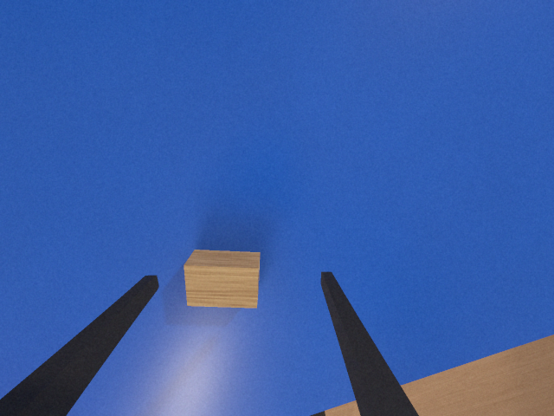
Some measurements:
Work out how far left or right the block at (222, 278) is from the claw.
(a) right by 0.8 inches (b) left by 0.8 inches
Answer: (b)
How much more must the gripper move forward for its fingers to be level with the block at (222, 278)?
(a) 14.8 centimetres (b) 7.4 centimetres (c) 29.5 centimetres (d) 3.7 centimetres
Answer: (d)
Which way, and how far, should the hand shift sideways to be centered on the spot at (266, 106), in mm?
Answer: right by 14 millimetres
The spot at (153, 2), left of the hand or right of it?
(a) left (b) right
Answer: (a)
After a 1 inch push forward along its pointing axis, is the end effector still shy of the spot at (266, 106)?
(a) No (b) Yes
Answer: (b)
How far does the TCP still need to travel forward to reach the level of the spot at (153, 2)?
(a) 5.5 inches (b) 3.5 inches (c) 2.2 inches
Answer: (c)
